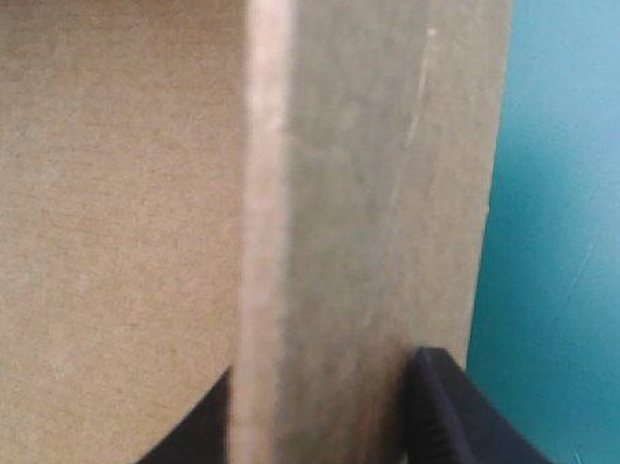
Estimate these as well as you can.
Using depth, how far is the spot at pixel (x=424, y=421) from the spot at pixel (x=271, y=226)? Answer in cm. 5.0 cm
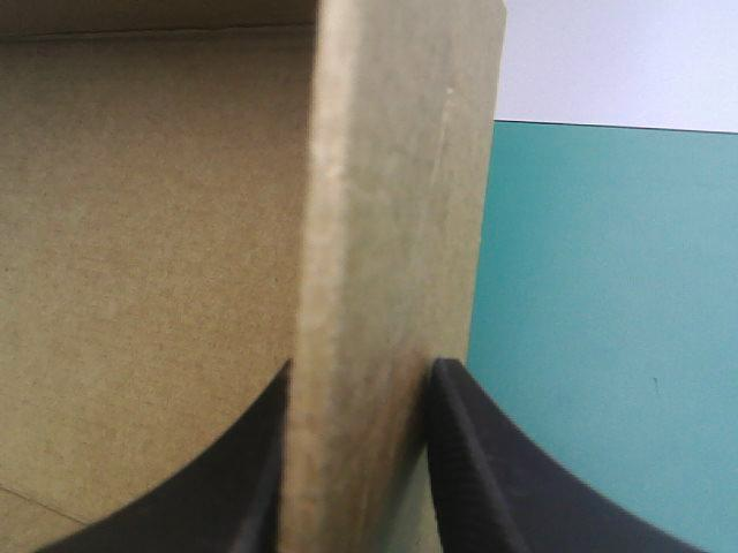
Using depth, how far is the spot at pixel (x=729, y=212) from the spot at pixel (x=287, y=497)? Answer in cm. 43.1 cm
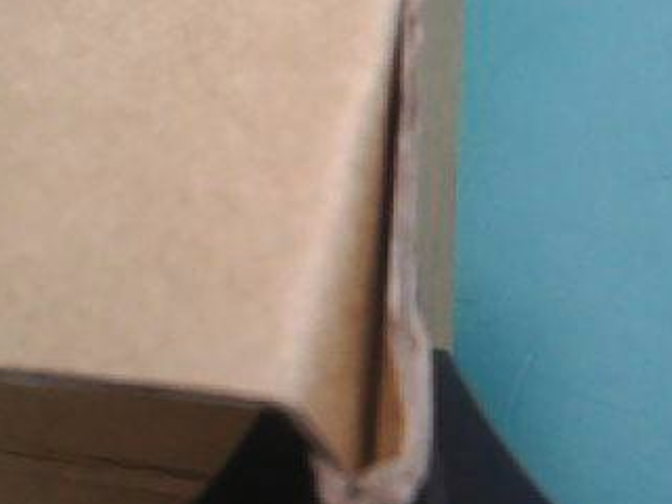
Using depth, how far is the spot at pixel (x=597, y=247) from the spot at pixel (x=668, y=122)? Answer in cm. 4.2 cm
